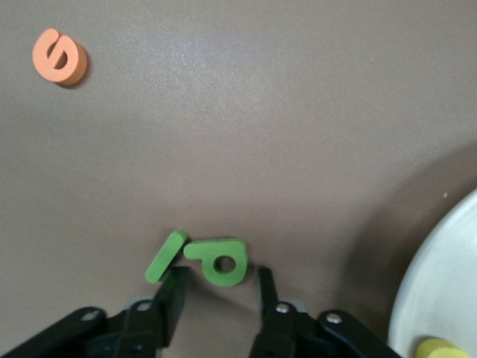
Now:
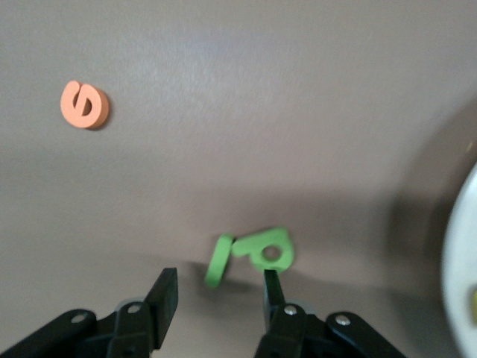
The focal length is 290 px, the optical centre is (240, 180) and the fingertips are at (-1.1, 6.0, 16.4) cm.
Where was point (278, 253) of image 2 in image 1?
[231, 266]
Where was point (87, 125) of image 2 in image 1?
[58, 80]
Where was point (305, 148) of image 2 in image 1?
[282, 158]
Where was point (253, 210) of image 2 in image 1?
[215, 214]
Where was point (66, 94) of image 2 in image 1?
[42, 41]
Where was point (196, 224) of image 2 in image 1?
[151, 212]
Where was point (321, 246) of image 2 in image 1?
[277, 268]
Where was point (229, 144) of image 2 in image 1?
[205, 136]
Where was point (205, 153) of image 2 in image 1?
[177, 139]
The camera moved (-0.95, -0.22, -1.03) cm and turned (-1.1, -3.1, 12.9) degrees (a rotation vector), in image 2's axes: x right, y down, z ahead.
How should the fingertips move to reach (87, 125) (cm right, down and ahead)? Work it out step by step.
In image 1: (58, 80)
Lens distortion: small
With the camera's turn undone = (58, 80) rotated by (1.1, 3.1, -12.9) degrees = (61, 118)
Shift in x = 61 - 87 = -26 px
Pixels from centre = 61 - 240 = -179 px
Depth = (focal length * move right - pixels from centre * move ahead) / shift = (290 * (-0.95) - (-179) * (-1.03)) / (-26) = (-275.5 - 184.37) / (-26) = -459.87 / (-26) = 17.7 cm
Right of the camera = (x - centre x) * depth / focal length = (87 - 240) * 17.7 / 290 = -9.3 cm
Down from the camera = (y - centre y) * depth / focal length = (125 - 180) * 17.7 / 290 = -3.4 cm
From the fingertips = (right, down, depth) - fingertips = (-9.3, -3.4, 17.7) - (-1.1, 6.0, 16.4) = (-8.2, -9.4, 1.3) cm
Would closing now pinch that exact spot? no
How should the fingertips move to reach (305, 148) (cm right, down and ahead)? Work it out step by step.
In image 1: (282, 158)
Lens distortion: small
With the camera's turn undone = (282, 158) rotated by (1.1, 3.1, -12.9) degrees = (291, 142)
Shift in x = 291 - 305 = -14 px
Pixels from centre = 291 - 240 = 51 px
Depth = (focal length * move right - pixels from centre * move ahead) / shift = (290 * (-0.95) - 51 * (-1.03)) / (-14) = (-275.5 - (-52.53)) / (-14) = -222.97 / (-14) = 15.9 cm
Right of the camera = (x - centre x) * depth / focal length = (305 - 240) * 15.9 / 290 = 3.6 cm
Down from the camera = (y - centre y) * depth / focal length = (148 - 180) * 15.9 / 290 = -1.8 cm
From the fingertips = (right, down, depth) - fingertips = (3.6, -1.8, 15.9) - (-1.1, 6.0, 16.4) = (4.7, -7.8, -0.5) cm
Would closing now pinch that exact spot? no
